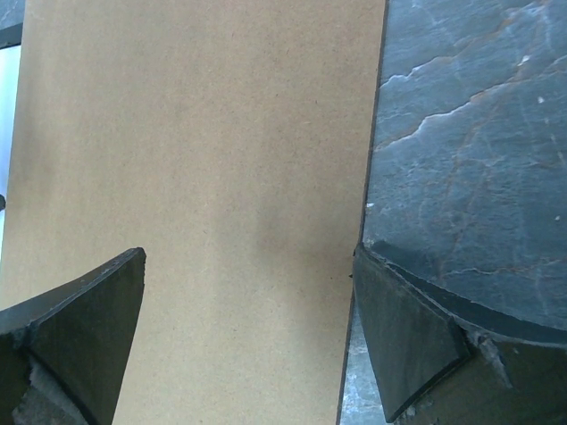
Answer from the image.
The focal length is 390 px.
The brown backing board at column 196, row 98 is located 10.3 centimetres from the end effector's fingertips.
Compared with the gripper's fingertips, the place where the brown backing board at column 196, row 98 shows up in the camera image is higher.
